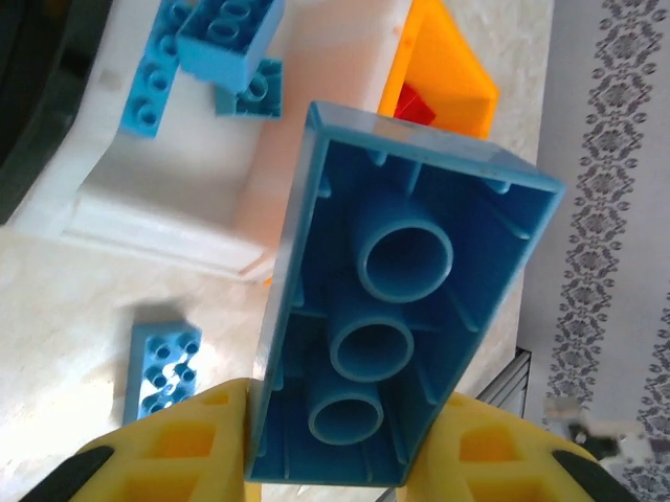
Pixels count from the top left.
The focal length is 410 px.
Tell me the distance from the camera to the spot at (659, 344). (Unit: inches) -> Depth: 23.3 inches.
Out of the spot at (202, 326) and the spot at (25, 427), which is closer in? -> That would be the spot at (25, 427).
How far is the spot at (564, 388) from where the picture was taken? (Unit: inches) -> Approximately 28.1 inches.
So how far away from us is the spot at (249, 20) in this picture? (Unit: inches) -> The camera is 7.5 inches from the spot at (249, 20).
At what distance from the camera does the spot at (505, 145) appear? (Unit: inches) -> Looks like 19.6 inches.
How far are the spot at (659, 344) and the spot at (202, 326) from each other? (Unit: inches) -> About 25.9 inches.
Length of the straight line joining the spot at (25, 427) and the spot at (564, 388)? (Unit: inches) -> It's about 30.6 inches.
